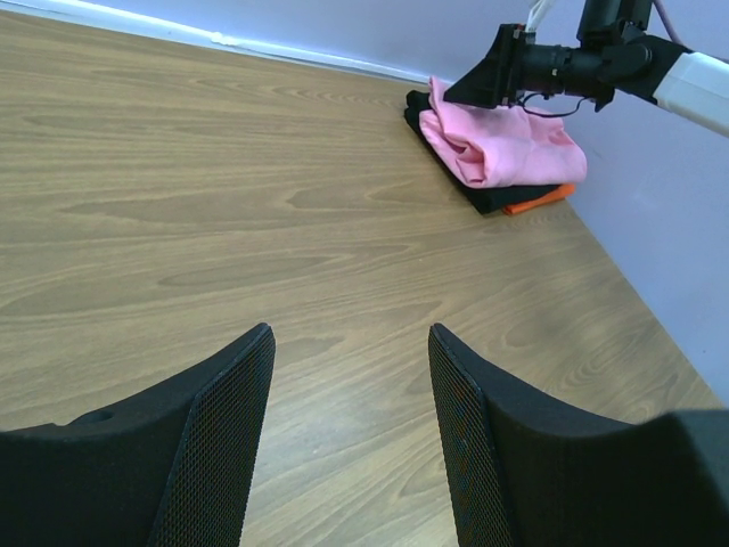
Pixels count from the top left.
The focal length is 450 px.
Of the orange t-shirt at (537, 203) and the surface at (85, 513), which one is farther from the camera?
orange t-shirt at (537, 203)

